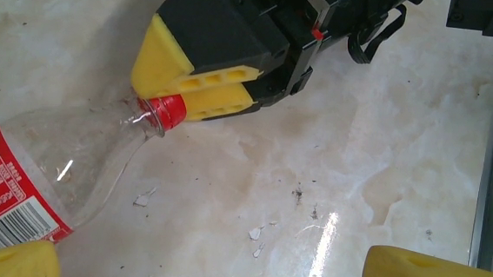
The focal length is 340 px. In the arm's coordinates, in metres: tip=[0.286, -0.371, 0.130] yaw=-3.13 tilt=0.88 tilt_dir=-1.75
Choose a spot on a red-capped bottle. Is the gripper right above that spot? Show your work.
Red-capped bottle: pixel (29, 180)
Spot straight below the gripper: (168, 270)
Offset right in the picture ≈ -0.067 m
Offset up in the picture ≈ 0.034 m
Picture right, in the arm's axes = (cos(yaw), sin(yaw)) = (cos(-3.13), sin(-3.13)) = (-1.000, -0.012)
Picture up, in the arm's axes = (-sin(yaw), cos(yaw)) = (0.012, -1.000)
Move = offset right × picture right + offset up × picture up = -0.067 × (-1.000, -0.012) + 0.034 × (0.012, -1.000) = (0.067, -0.033) m
Target = tip + move = (0.286, -0.371) + (0.067, -0.033) = (0.353, -0.404) m
Distance to move = √(0.067² + (-0.033)²) = 0.075 m
Lined up (within 0.02 m)? 0.075 ≥ 0.02, so no
